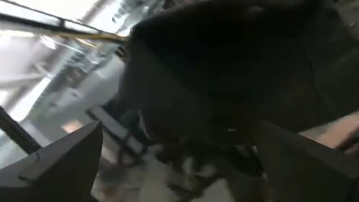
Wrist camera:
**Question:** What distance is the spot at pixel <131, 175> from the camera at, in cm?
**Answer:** 531.7cm.

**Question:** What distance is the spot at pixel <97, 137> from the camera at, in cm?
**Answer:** 9.4cm.

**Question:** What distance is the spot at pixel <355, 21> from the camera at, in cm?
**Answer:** 269.0cm.

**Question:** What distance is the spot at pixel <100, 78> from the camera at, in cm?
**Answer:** 523.5cm.

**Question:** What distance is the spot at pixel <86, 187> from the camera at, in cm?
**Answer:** 8.6cm.

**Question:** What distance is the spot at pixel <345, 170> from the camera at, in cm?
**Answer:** 6.9cm.

